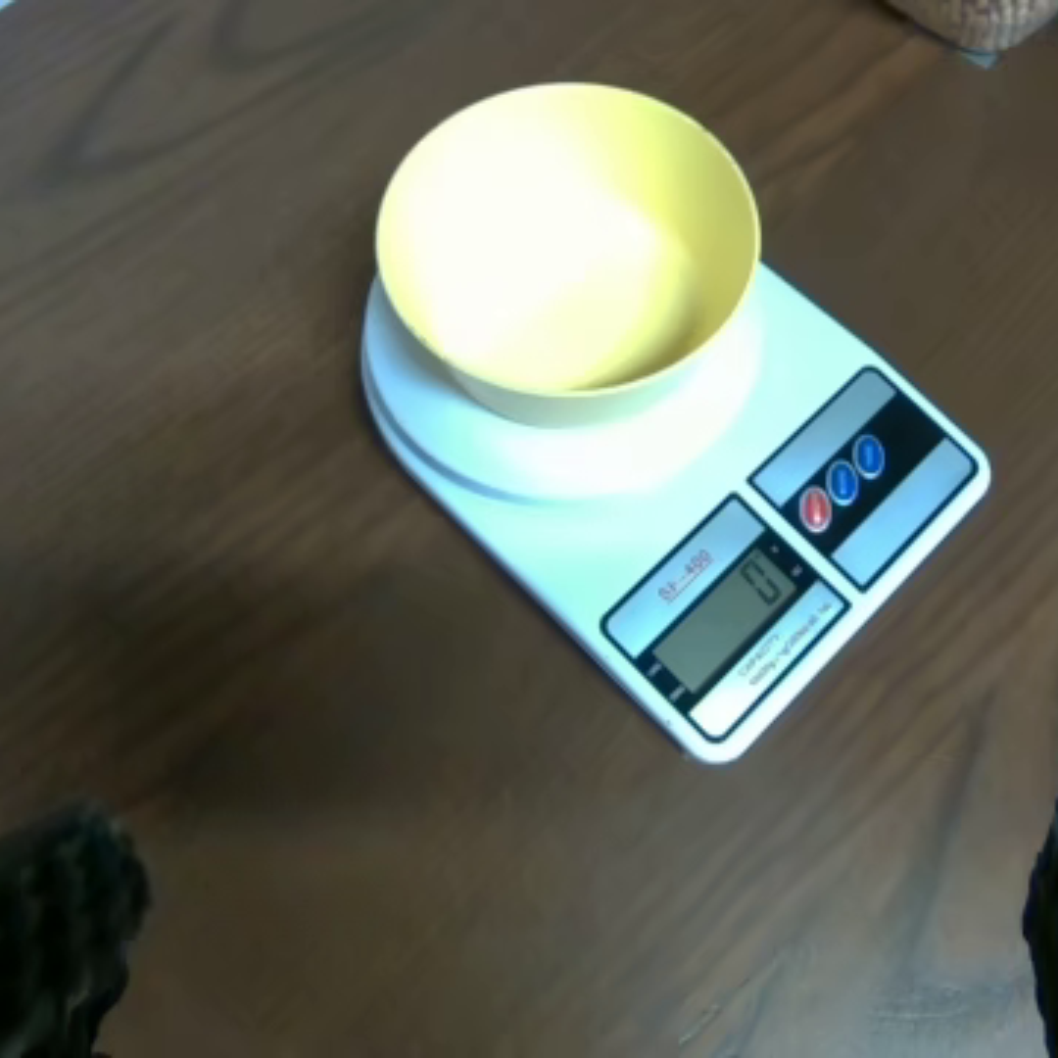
If the photo were rotated a quarter turn counterclockwise, would the white scale located at (712, 527) end up nearer the bottom or top?
1: bottom
2: top
2
Would the centre of the photo get closer to the white scale located at (712, 527) if the white scale located at (712, 527) were nudged slightly rightward?
1: yes
2: no
2
